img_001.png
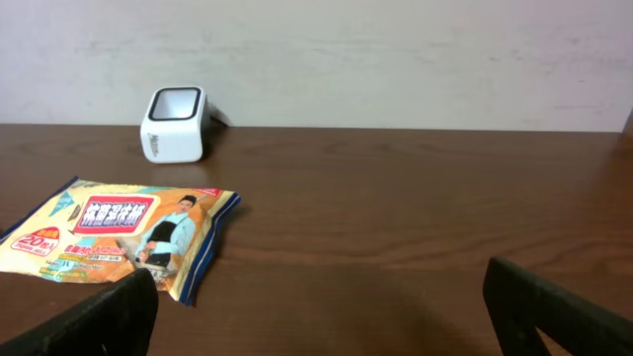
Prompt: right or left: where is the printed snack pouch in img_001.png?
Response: left

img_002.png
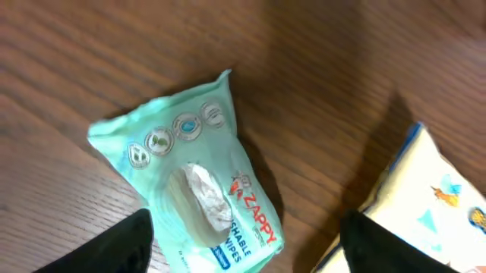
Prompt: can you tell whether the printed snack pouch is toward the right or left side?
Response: right

